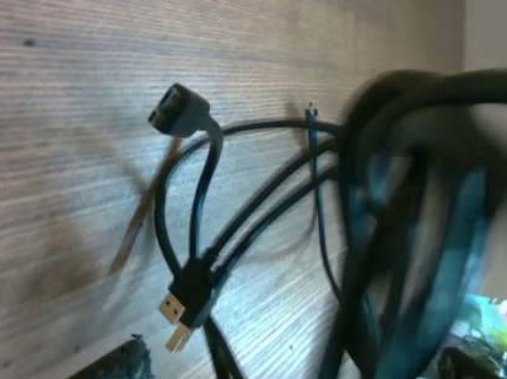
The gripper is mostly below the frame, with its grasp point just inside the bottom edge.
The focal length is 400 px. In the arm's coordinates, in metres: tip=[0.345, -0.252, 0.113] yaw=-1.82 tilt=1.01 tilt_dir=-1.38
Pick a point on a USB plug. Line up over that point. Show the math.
USB plug: at (187, 304)
Where the gripper would land: (48, 283)
Error right in the picture ≈ 0.035 m
Error up in the picture ≈ -0.010 m
Picture right, in the arm's axes = (cos(yaw), sin(yaw)) = (cos(-1.82), sin(-1.82)) = (-0.247, -0.969)
Picture up, in the arm's axes = (-sin(yaw), cos(yaw)) = (0.969, -0.247)
Move = error right · picture right + error up · picture up = 0.035 · (-0.247, -0.969) + (-0.010) · (0.969, -0.247) = (-0.018, -0.031) m
Target = tip + move = (0.345, -0.252) + (-0.018, -0.031) = (0.327, -0.283) m
Distance to move = √((-0.018)² + (-0.031)²) = 0.036 m
Lined up before moving (within 0.02 m)? 0.036 ≥ 0.02, so no
